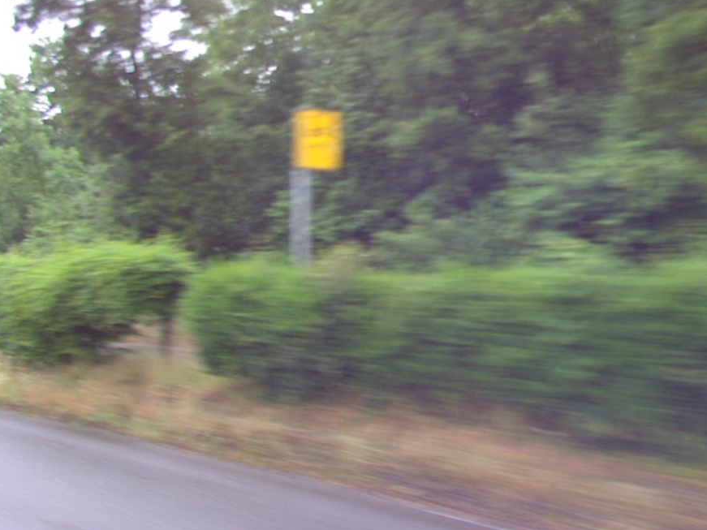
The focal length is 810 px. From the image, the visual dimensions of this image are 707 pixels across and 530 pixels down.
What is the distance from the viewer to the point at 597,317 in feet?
18.1

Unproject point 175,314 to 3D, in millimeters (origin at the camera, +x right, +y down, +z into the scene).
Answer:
(-2219, 620, 10814)

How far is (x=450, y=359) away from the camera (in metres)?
6.73

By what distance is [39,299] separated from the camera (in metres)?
12.1

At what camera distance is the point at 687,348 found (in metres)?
4.92

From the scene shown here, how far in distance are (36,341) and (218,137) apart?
1290cm

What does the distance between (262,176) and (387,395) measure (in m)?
20.4

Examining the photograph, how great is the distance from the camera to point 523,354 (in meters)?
6.01

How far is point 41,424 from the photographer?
1159cm

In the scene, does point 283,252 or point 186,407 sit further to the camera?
point 283,252

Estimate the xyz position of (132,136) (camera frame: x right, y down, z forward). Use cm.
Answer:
(-545, -314, 2162)

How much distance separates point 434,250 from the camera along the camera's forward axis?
15209 millimetres

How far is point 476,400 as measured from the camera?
6.76 meters

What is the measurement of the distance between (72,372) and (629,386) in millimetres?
9846

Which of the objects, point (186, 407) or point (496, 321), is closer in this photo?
point (496, 321)

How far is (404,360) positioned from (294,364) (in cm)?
137

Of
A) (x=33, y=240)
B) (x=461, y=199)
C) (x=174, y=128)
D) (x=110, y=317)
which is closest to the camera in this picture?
(x=110, y=317)

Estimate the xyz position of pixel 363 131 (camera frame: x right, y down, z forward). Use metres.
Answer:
(0.27, -3.01, 19.01)

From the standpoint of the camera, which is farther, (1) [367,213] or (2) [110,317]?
(1) [367,213]

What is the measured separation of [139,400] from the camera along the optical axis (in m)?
10.5

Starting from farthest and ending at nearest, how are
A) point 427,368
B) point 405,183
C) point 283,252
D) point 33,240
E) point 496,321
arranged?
point 33,240 > point 283,252 > point 405,183 > point 427,368 > point 496,321

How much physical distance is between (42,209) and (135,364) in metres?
22.5

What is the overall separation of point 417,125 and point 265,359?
30.9ft
